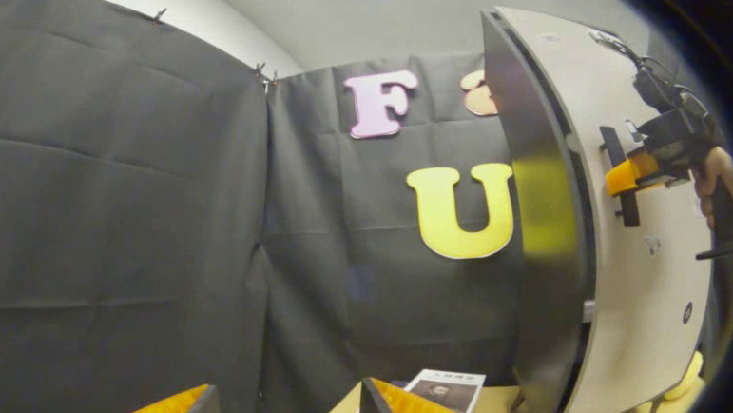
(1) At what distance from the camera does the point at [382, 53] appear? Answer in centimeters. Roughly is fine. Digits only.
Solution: 297
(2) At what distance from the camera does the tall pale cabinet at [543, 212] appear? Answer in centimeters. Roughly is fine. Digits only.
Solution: 58
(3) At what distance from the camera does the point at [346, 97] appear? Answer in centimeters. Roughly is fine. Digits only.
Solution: 132
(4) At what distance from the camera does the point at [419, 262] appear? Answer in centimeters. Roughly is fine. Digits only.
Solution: 99
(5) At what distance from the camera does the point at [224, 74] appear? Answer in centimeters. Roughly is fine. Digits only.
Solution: 119
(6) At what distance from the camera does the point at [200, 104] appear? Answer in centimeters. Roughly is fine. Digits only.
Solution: 100
